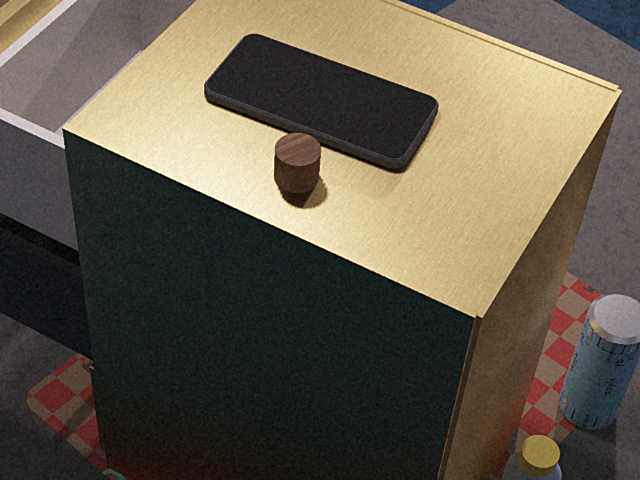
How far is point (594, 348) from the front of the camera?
3.485 feet

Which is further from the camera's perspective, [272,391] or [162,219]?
[272,391]

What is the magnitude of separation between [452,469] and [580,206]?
0.204m

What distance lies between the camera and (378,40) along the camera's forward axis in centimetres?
86.6

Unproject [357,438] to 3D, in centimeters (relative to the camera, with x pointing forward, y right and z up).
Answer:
(85.7, 2.5, -13.3)

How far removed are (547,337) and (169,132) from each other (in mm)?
539

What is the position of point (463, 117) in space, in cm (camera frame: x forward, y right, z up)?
(82.0, 9.2, 7.8)

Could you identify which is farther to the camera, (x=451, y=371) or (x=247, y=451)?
(x=247, y=451)

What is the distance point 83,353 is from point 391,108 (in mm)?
342

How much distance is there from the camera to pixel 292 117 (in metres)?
0.799

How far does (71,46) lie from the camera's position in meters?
0.943

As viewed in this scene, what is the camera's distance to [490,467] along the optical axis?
1075 mm

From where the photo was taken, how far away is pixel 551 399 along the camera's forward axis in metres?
1.162

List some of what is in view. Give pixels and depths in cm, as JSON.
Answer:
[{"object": "phone", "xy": [322, 99], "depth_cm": 81.2}, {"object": "can", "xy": [602, 362], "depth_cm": 106.7}]

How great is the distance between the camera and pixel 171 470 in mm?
1032

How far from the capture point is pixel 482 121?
818 mm

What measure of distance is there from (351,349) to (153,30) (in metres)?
0.360

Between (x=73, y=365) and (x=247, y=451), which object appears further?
(x=73, y=365)
